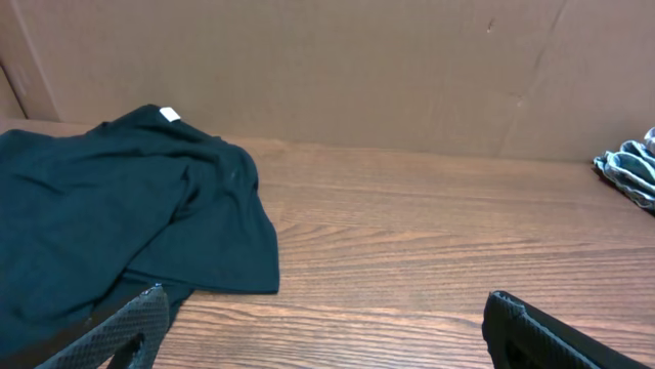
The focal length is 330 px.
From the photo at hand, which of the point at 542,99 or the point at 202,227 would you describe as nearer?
the point at 202,227

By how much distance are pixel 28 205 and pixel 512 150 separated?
2.392ft

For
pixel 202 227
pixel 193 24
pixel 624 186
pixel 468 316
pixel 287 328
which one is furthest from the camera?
pixel 624 186

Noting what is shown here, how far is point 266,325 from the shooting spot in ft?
0.913

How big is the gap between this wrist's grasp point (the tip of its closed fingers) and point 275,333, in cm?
20.2

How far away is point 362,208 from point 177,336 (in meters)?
0.262

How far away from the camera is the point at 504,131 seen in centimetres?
61.1

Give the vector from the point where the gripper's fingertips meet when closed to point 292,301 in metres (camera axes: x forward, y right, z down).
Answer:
(0.206, -0.032, 0.072)

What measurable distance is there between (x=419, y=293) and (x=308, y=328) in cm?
11.5

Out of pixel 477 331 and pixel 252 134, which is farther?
pixel 252 134

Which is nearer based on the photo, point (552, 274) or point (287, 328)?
point (287, 328)

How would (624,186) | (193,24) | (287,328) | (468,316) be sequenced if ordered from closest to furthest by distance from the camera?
(287,328) < (468,316) < (193,24) < (624,186)

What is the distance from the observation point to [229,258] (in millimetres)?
331

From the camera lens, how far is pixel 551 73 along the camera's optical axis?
1.809 ft

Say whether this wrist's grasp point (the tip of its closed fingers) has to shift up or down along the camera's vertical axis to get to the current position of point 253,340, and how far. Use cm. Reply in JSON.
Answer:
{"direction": "down", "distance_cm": 9.1}

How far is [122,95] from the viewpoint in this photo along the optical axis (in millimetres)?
568

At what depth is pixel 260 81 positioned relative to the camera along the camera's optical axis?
555 millimetres

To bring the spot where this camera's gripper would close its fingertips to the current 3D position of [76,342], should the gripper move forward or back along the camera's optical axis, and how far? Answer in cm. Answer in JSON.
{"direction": "back", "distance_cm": 3.3}

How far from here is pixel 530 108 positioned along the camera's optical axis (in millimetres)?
586

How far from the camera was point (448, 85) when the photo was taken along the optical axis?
561 mm

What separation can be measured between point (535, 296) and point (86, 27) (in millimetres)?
705

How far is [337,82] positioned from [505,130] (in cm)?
32.3

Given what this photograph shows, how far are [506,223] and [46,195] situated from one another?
1.813 feet

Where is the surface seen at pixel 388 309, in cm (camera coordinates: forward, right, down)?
(30.5, 5.5, 11.3)

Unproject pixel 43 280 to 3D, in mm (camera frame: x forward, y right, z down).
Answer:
(265, -230, 76)

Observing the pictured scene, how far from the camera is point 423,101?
57.7 centimetres

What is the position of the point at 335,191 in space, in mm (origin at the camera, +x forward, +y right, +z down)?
(478, 9, 8)
